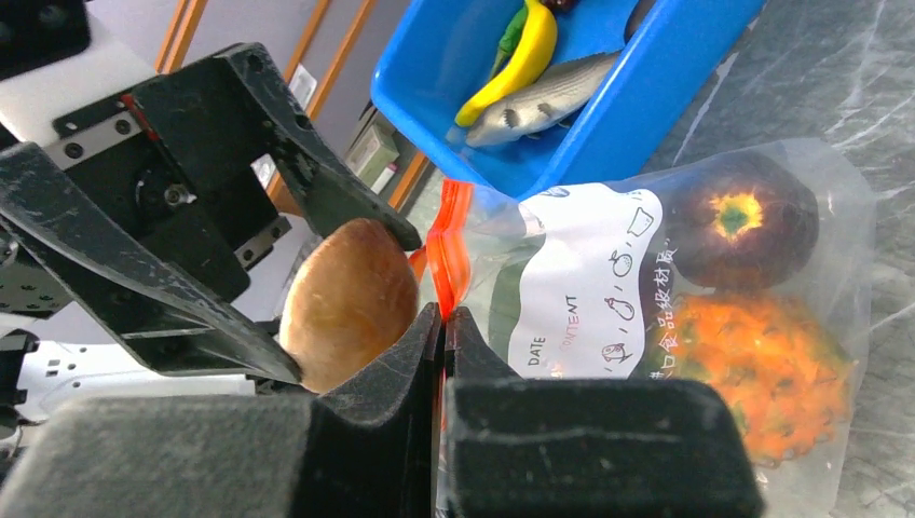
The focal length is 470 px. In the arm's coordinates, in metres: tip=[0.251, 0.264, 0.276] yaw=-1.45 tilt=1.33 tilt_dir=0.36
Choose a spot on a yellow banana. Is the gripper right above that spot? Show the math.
Yellow banana: at (532, 56)
Going straight down, the gripper lands at: (715, 380)
Error right in the picture ≈ -0.107 m
Error up in the picture ≈ 0.333 m
Picture right, in the arm's axes = (cos(yaw), sin(yaw)) = (cos(-1.45), sin(-1.45)) = (0.121, -0.993)
Picture up, in the arm's axes = (-sin(yaw), cos(yaw)) = (0.993, 0.121)
Move = error right · picture right + error up · picture up = -0.107 · (0.121, -0.993) + 0.333 · (0.993, 0.121) = (0.318, 0.147) m
Goal = tip + move = (0.251, 0.264) + (0.318, 0.147) = (0.569, 0.411) m
Distance to move = √(0.318² + 0.147²) = 0.350 m
Lined up (within 0.02 m)? 0.350 ≥ 0.02, so no
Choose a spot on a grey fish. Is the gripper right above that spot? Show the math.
Grey fish: at (538, 107)
Going straight down, the gripper lands at: (715, 380)
Error right in the picture ≈ -0.098 m
Error up in the picture ≈ 0.259 m
Picture right, in the arm's axes = (cos(yaw), sin(yaw)) = (cos(-1.45), sin(-1.45)) = (0.121, -0.993)
Picture up, in the arm's axes = (-sin(yaw), cos(yaw)) = (0.993, 0.121)
Move = error right · picture right + error up · picture up = -0.098 · (0.121, -0.993) + 0.259 · (0.993, 0.121) = (0.245, 0.129) m
Goal = tip + move = (0.251, 0.264) + (0.245, 0.129) = (0.496, 0.393) m
Distance to move = √(0.245² + 0.129²) = 0.277 m
Lined up (within 0.02 m)? 0.277 ≥ 0.02, so no
